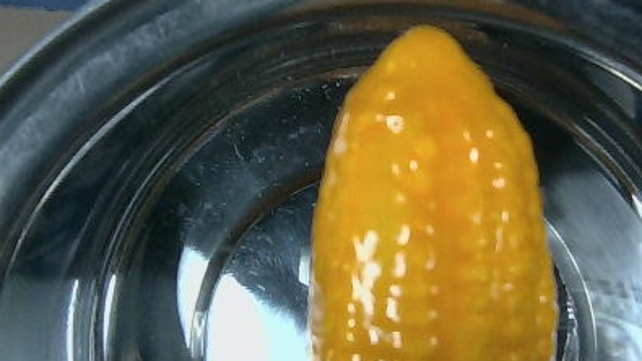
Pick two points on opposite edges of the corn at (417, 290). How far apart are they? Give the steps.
True size ≈ 4.2 cm
Edge pixels: (313, 288), (555, 293)
Apparent size = √((555 - 313)² + (293 - 288)²) = 242 px
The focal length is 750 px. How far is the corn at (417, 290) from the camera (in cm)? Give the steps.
Depth = focal length × true size / apparent size = 750 × 4.2 / 242 = 13.0 cm
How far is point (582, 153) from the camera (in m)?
0.22
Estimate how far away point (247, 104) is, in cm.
22.4
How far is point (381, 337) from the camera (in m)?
0.12
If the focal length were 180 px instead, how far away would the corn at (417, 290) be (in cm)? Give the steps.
Depth = focal length × true size / apparent size = 180 × 4.2 / 242 = 3.1 cm
